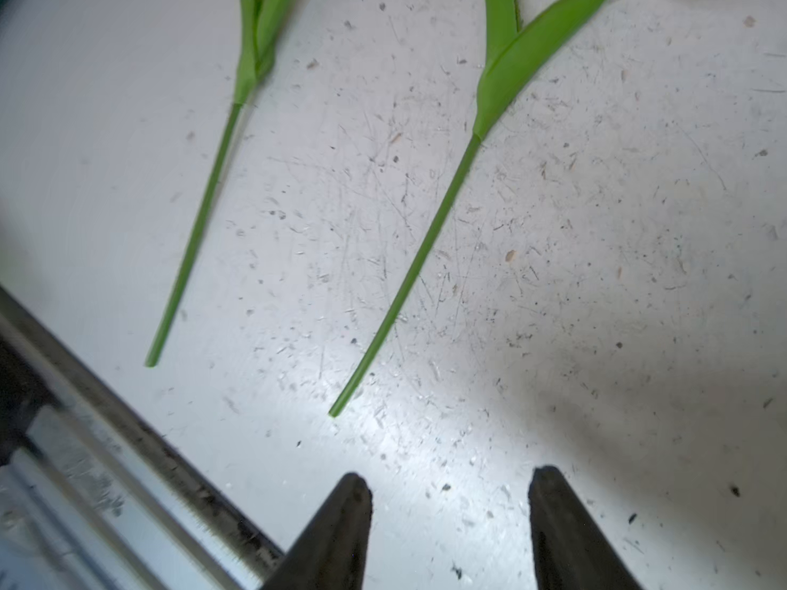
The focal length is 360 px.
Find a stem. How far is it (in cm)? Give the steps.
Location: (475, 142)
Edges: (336, 416), (480, 139)
Size in the image = sqrt((480 - 336)^2 + (416 - 139)^2) = 312 px
True size: about 16.7 cm
Depth = focal length * true size / size in the image = 360 * 16.7 / 312 = 19.3 cm
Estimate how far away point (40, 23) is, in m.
0.281
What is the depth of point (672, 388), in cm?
17.5
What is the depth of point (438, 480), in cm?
18.9
